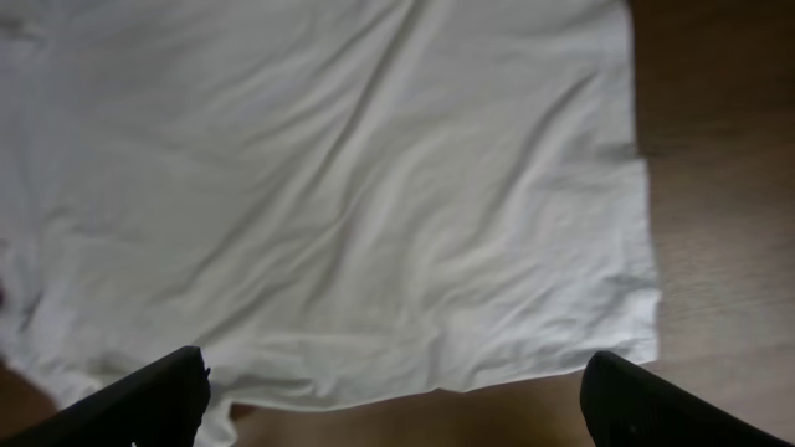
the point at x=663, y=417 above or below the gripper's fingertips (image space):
Below.
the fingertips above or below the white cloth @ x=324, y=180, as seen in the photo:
Below.
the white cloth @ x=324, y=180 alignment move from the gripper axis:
Left 0.06 m, down 0.04 m.
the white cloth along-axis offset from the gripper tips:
0.27 m.
